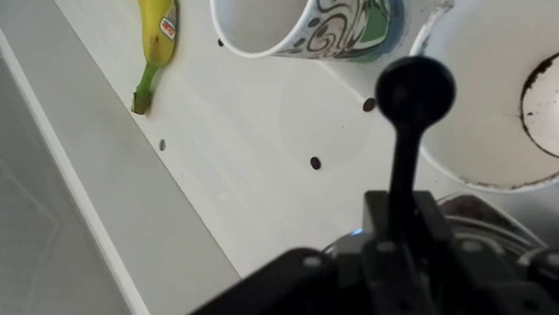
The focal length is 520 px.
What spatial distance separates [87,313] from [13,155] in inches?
7.15

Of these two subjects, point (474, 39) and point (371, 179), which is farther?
point (371, 179)

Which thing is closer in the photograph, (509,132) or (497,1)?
(497,1)

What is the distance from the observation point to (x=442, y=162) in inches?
8.37

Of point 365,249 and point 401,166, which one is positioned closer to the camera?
point 365,249

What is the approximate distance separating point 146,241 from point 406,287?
0.378 m

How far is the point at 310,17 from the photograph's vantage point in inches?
10.73

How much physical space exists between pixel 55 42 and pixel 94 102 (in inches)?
5.00

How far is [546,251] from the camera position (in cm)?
12.2

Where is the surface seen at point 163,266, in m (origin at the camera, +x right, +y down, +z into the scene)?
(-0.097, 0.092, 0.436)

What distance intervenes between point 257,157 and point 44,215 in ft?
0.603

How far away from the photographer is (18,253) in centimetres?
39.7

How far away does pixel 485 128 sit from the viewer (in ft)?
0.849

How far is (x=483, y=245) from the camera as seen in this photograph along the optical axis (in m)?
0.127

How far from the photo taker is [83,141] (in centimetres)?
52.3

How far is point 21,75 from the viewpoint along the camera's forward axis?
57.3 centimetres

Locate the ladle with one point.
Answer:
(416, 94)

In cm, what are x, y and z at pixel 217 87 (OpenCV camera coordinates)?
(-5.8, -6.5, 49.4)
